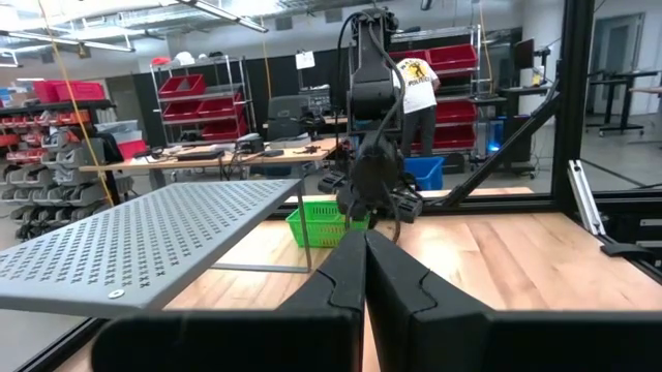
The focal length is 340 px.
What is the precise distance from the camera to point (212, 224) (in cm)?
35.3

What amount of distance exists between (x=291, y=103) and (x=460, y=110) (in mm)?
1868

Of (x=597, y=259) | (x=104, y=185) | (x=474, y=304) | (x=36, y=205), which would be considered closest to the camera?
(x=474, y=304)

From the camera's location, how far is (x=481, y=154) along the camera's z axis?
365.7 cm

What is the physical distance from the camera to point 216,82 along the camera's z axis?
4.321 m

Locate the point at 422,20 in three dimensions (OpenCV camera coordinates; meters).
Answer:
(1.100, -2.094, 4.125)

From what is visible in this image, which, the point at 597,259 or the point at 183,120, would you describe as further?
the point at 183,120

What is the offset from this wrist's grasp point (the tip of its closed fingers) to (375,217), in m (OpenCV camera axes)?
(0.062, 0.030, 0.463)

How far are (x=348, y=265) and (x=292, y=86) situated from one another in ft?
15.099

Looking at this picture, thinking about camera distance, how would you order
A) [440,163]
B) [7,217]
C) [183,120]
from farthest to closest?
1. [183,120]
2. [7,217]
3. [440,163]

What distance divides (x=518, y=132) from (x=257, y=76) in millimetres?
4277

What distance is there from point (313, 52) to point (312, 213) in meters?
4.231

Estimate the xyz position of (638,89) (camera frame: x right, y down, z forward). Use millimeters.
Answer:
(3815, -1247, 4150)

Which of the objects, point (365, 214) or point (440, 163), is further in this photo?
point (440, 163)

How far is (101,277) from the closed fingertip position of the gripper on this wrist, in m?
0.247

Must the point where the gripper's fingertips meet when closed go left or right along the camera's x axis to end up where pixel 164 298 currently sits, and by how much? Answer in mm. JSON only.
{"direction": "left", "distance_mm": 128}

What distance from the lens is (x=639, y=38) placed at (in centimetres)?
421.0

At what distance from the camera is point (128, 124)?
8.554 ft

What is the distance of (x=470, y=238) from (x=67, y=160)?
2895 millimetres

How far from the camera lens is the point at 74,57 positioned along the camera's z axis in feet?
14.664

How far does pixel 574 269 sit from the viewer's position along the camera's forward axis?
18.84 inches

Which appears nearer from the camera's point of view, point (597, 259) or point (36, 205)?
point (597, 259)

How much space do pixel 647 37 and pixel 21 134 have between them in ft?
22.279

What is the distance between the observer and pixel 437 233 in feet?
2.108

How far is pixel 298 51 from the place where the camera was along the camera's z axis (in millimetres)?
4500

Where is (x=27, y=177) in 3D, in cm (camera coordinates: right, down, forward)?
(-243.0, -9.3, 262.9)

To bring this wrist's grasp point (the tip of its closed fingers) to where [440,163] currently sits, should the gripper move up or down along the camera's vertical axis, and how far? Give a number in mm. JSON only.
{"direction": "up", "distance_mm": 175}
